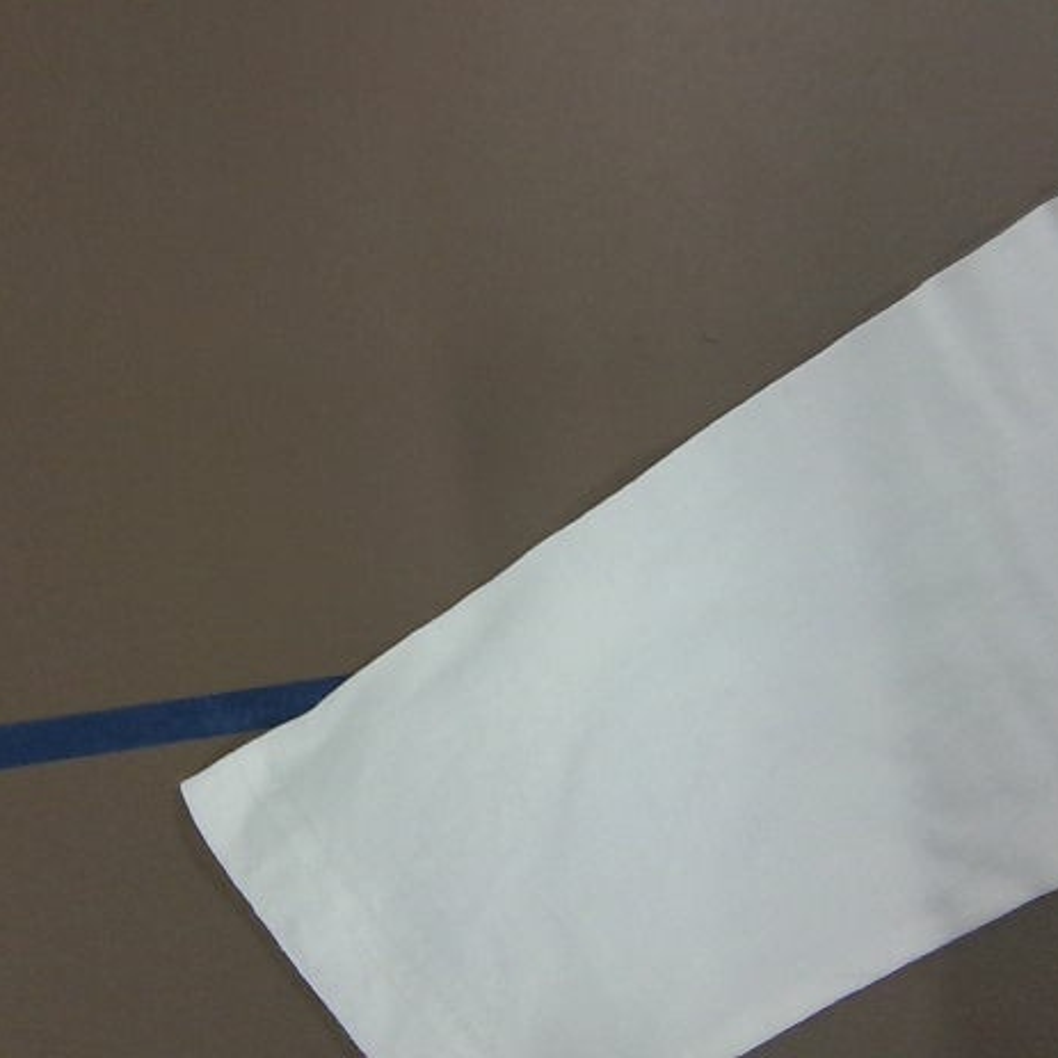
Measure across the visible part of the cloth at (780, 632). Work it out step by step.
Real span: about 15.1 cm
Edges: (665, 458), (975, 927)
Span in the image = sqrt((975 - 665)^2 + (927 - 458)^2) = 562 px
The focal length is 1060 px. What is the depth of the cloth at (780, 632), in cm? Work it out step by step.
Depth = focal length * real span / span in the image = 1060 * 15.1 / 562 = 28.5 cm
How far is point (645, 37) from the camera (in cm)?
28.7
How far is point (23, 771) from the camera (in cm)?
24.3
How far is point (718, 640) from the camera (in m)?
0.275
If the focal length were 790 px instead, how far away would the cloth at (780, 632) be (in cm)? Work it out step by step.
Depth = focal length * real span / span in the image = 790 * 15.1 / 562 = 21.2 cm
